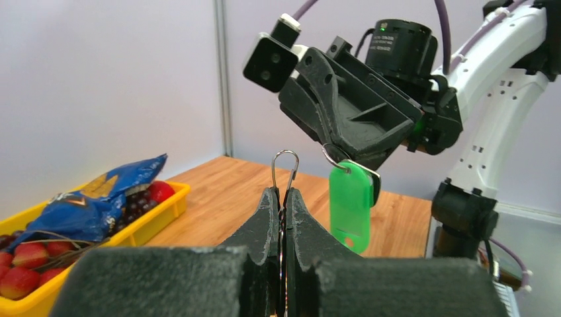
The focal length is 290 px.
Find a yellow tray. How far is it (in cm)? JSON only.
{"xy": [137, 236], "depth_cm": 53.4}
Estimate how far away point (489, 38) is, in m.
0.35
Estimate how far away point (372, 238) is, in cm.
58.6
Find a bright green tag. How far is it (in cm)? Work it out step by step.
Pixel: (351, 187)
Edges: (329, 207), (371, 206)
Size in pixels = sqrt((371 - 329)**2 + (207 - 206)**2) = 42 px
Actual size ~ 2.0 cm
Depth = focal length * actual size / size in pixels = 290 * 2.0 / 42 = 13.8 cm
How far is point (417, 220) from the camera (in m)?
0.65
